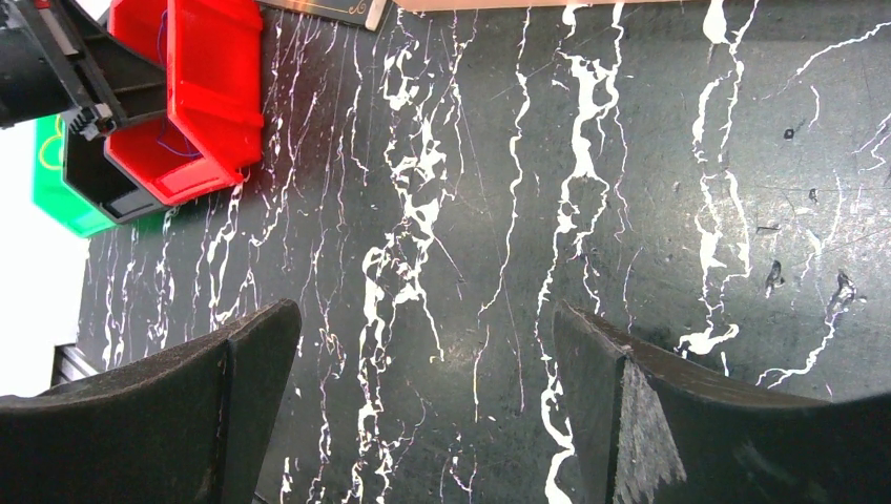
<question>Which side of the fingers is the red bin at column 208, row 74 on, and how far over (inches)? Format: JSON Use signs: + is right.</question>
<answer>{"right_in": -6.8}</answer>
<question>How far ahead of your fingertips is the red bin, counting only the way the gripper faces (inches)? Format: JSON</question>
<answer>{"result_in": 10.0}</answer>
